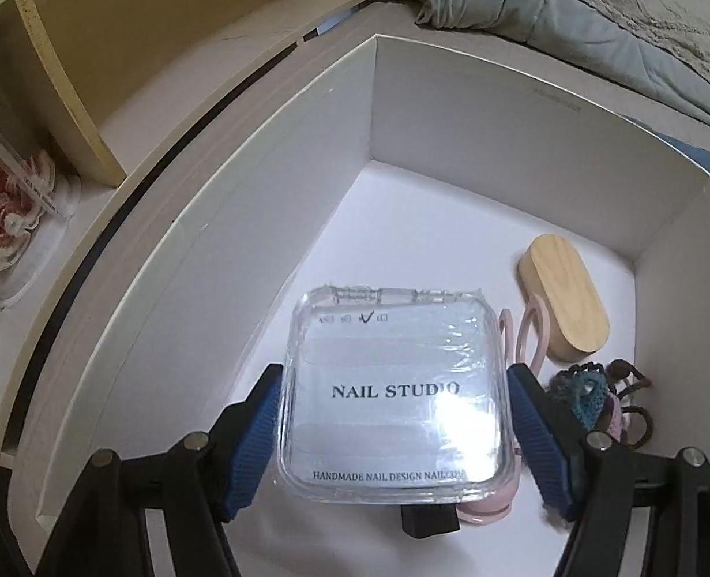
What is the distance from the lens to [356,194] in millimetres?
249

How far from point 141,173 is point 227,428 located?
0.317m

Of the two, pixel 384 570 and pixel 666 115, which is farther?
pixel 666 115

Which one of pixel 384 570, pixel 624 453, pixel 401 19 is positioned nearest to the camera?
pixel 624 453

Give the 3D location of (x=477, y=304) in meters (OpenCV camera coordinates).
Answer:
(0.043, 0.006, 0.120)

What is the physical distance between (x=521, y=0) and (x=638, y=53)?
208mm

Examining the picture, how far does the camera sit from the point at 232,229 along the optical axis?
138mm

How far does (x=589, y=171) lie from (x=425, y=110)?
115mm

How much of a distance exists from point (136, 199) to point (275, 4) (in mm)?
530

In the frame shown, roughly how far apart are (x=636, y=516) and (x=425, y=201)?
0.249 m

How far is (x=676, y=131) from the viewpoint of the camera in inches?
12.30

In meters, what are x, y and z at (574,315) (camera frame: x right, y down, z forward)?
(0.127, 0.017, 0.180)

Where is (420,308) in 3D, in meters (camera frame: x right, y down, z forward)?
(0.022, 0.007, 0.120)

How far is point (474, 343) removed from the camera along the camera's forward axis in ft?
0.371

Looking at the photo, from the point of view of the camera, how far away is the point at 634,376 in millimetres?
171

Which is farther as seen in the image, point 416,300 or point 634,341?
point 634,341

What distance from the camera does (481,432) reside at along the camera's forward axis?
0.322 feet

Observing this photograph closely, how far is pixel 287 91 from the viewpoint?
0.366 meters

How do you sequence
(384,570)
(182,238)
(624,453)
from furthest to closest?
(384,570) → (182,238) → (624,453)

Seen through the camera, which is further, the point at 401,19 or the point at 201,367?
the point at 401,19

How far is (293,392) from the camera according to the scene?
4.24 inches

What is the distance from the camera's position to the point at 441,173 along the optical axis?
246 millimetres

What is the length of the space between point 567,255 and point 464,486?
0.552 ft
